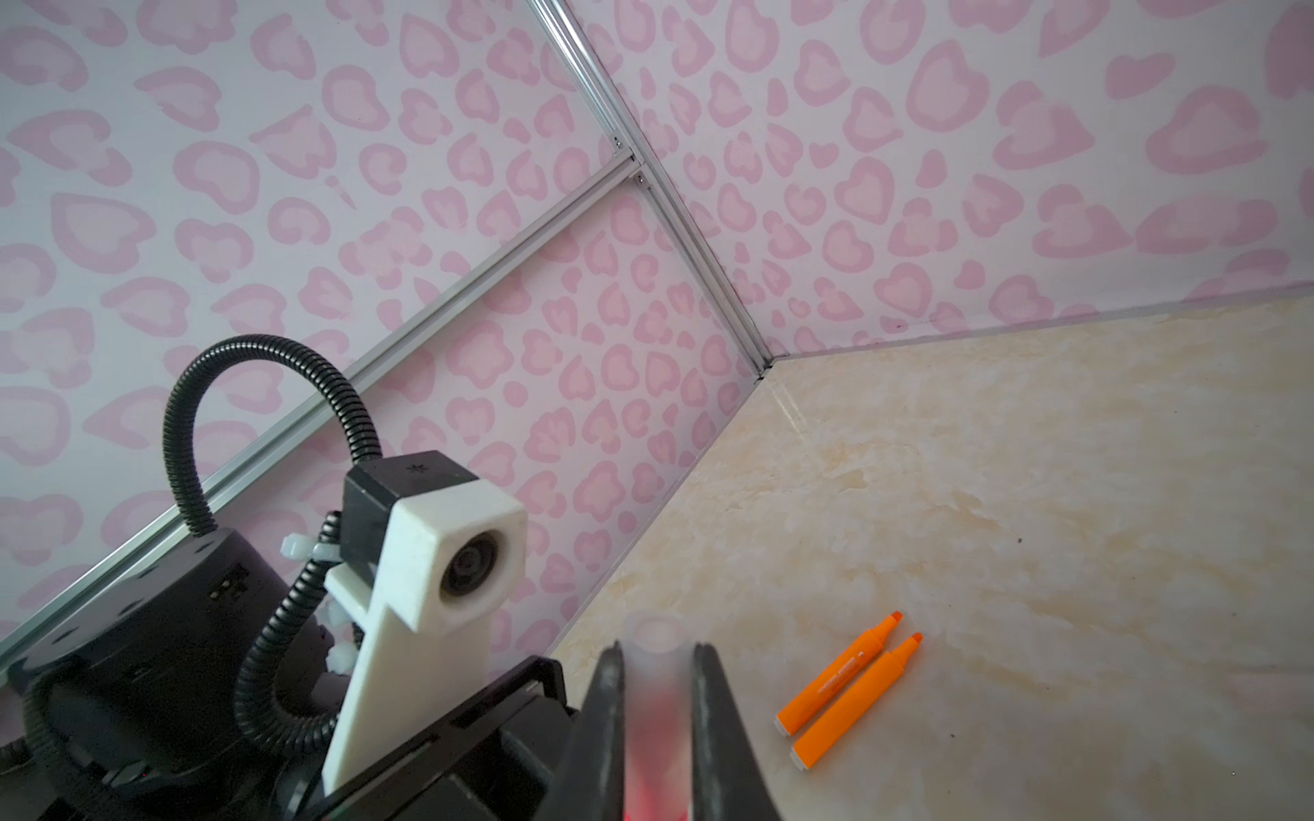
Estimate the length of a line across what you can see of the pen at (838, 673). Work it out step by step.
Real size: about 12.3 cm
Opposite edges: (779, 730), (901, 614)
Size in pixels = sqrt((901 - 779)^2 + (730 - 614)^2) = 168 px
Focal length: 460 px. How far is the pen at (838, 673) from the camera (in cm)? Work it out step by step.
Depth = focal length * real size / size in pixels = 460 * 12.3 / 168 = 33.7 cm
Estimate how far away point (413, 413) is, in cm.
59.7
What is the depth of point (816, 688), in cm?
34.4
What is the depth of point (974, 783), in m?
0.264
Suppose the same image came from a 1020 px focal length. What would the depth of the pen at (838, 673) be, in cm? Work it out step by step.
Depth = focal length * real size / size in pixels = 1020 * 12.3 / 168 = 74.7 cm
